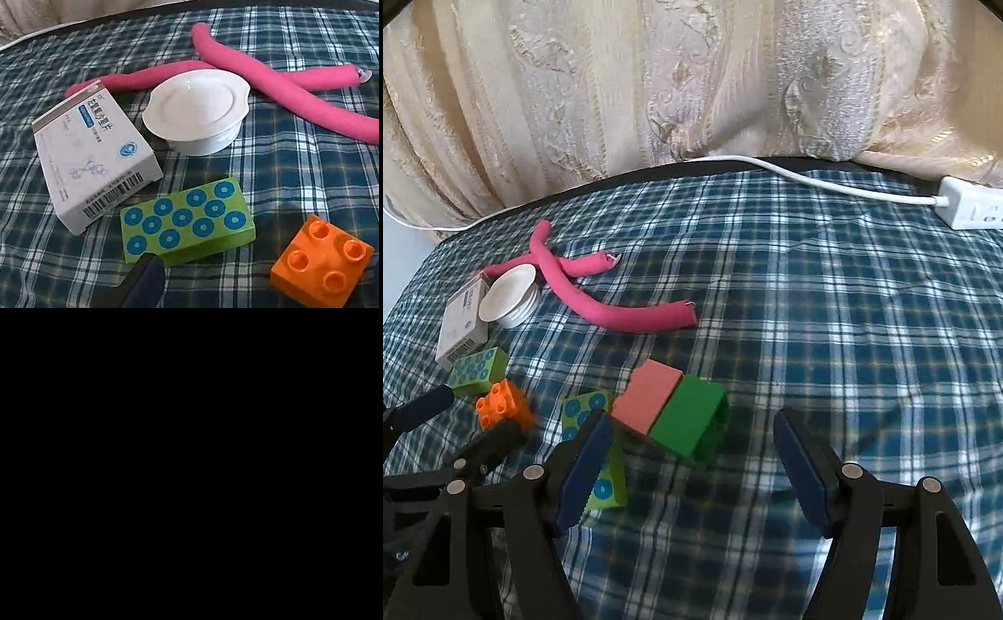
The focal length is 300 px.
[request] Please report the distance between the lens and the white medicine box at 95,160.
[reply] It's about 0.166m away.
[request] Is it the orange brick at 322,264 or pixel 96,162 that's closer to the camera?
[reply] Should be the orange brick at 322,264.
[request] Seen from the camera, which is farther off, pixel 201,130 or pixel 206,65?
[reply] Pixel 206,65 lies farther out.
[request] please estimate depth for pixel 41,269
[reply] 0.149m or so.
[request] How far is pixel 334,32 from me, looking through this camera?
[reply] The depth is 0.256m.
